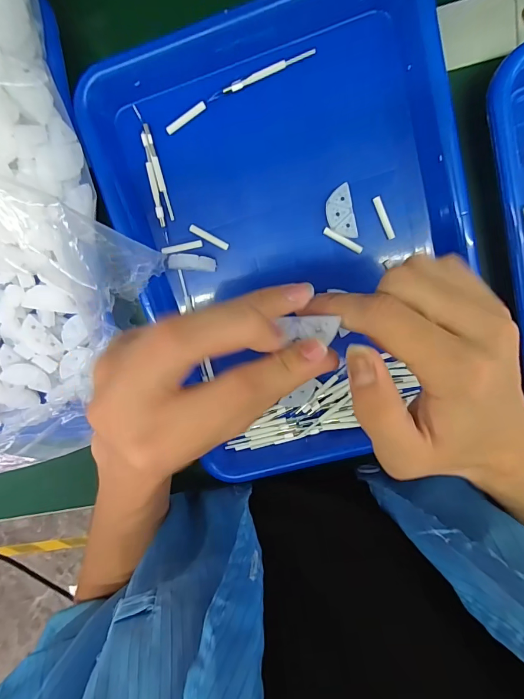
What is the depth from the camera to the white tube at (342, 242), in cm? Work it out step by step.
Edge pixels: (323, 229), (361, 251)
Actual span across the view ≈ 3.5 cm
Span in the image = √((361 − 323)² + (251 − 229)²) = 44 px
Focal length ≈ 370 px
Depth = focal length × actual span / span in the image = 370 × 3.5 / 44 = 29.4 cm
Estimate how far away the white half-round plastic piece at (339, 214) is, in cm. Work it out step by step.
Edge pixels: (343, 183), (353, 239)
Actual span across the view ≈ 4.4 cm
Span in the image = √((353 − 343)² + (239 − 183)²) = 57 px
Depth = focal length × actual span / span in the image = 370 × 4.4 / 57 = 28.6 cm
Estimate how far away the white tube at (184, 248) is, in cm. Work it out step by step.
Edge pixels: (162, 253), (202, 243)
Actual span across the view ≈ 3.4 cm
Span in the image = √((202 − 162)² + (253 − 243)²) = 41 px
Depth = focal length × actual span / span in the image = 370 × 3.4 / 41 = 30.7 cm
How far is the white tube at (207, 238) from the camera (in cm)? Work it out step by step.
Edge pixels: (189, 227), (228, 248)
Actual span across the view ≈ 3.6 cm
Span in the image = √((228 − 189)² + (248 − 227)²) = 44 px
Depth = focal length × actual span / span in the image = 370 × 3.6 / 44 = 30.3 cm
